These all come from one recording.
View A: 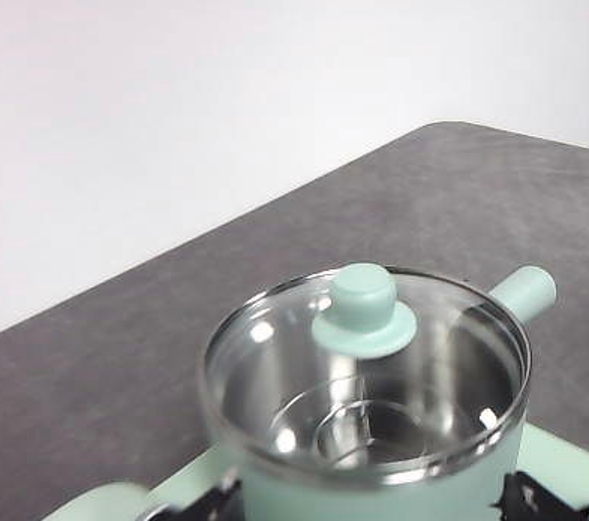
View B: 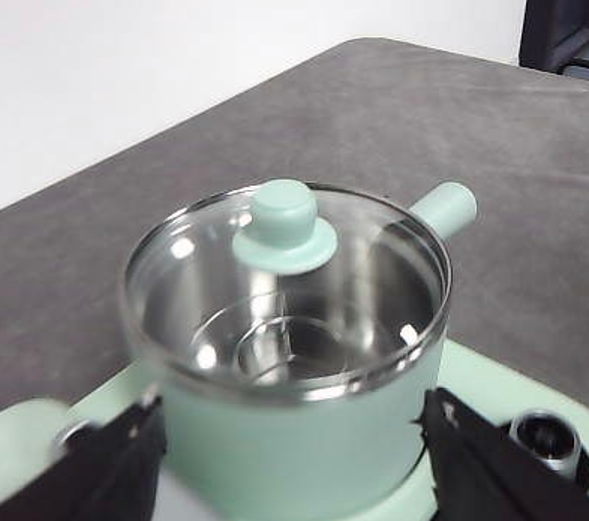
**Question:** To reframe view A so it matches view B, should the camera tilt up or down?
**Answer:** Down.

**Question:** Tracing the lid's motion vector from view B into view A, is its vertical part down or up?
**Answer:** Down.

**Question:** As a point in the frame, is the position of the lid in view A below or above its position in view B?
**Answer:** Below.

